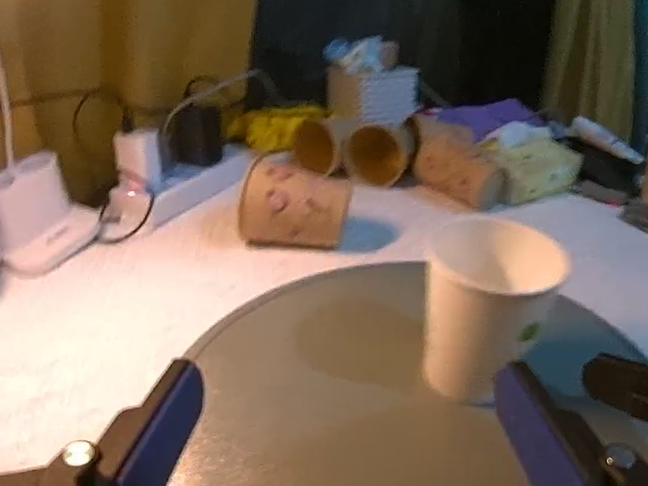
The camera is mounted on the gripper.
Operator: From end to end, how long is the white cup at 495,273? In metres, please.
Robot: It's 0.101 m long.
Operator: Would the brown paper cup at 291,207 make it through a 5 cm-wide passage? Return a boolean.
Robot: false
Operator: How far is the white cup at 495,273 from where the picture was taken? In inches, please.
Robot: Roughly 9.3 in.
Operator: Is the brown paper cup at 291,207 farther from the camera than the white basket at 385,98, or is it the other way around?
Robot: That's the white basket.
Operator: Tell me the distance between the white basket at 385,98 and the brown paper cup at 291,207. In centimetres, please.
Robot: It comes to 29.2 cm.
